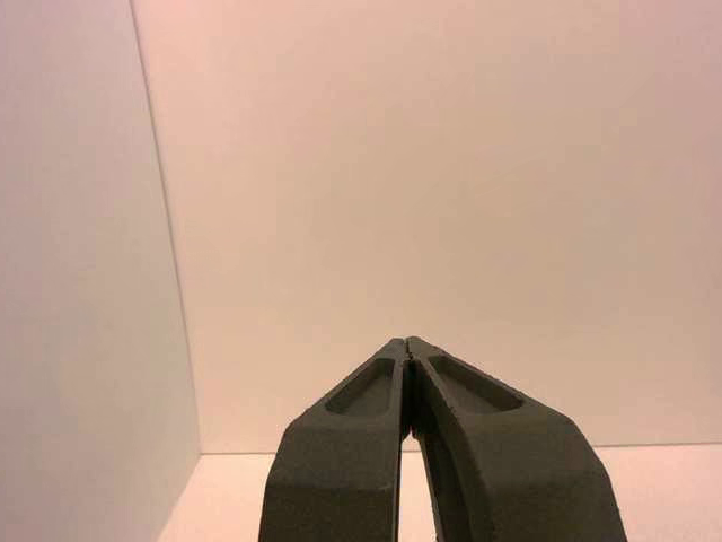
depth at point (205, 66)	555 mm
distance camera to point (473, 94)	535 mm
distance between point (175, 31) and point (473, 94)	338 mm
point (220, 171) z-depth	589 mm
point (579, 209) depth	562 mm
